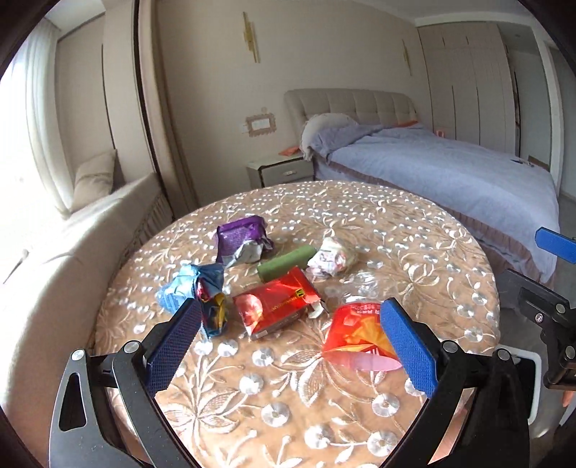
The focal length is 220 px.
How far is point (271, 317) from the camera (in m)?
0.223
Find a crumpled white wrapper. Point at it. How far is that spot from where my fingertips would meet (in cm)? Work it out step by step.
Where the fingertips would meet: at (288, 298), depth ≈ 13.1 cm
Crumpled white wrapper: at (333, 258), depth ≈ 28.8 cm
Ahead = object depth − fingertip depth = 28.8 − 13.1 = 15.7 cm
Right of the fingertips ≈ 5.8 cm
Down from the fingertips ≈ -1.2 cm
Straight-line distance = √(ahead² + right² + down²) = √(15.7² + 5.8² + (-1.2)²) = 16.8 cm
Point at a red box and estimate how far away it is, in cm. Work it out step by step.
Location: (279, 305)
Edges: (242, 320), (312, 285)
Size in pixels = √((312 − 242)² + (320 − 285)²) = 78 px
Physical size ≈ 8.5 cm
Distance = focal length × physical size / size in pixels = 220 × 8.5 / 78 = 24.0 cm
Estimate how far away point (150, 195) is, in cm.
101.6
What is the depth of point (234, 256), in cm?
33.7
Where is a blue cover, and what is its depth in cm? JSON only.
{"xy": [450, 169], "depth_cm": 80.3}
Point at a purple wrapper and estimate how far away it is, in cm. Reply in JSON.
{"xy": [239, 237], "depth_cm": 35.2}
